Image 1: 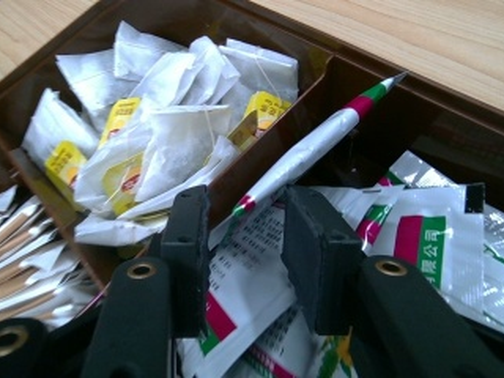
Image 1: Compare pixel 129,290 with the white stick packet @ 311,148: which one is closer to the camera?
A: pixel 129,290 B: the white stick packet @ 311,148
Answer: A
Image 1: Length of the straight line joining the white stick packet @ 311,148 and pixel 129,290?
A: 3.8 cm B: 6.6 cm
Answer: B
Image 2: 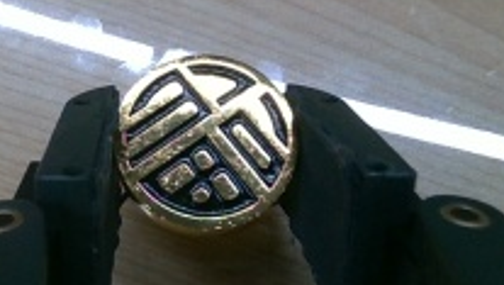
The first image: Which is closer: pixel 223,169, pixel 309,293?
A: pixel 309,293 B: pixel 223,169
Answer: A
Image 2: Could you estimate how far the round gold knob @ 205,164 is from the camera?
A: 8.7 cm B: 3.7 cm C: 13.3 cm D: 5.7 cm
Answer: A
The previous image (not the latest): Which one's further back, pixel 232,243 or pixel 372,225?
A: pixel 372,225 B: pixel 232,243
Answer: B
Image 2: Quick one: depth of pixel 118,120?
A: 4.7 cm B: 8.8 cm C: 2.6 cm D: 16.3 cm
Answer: B
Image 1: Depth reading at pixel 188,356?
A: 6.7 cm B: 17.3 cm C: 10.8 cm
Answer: C
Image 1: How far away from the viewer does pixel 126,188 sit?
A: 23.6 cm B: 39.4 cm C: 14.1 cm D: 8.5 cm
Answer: C
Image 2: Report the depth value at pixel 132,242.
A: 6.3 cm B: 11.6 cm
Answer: B
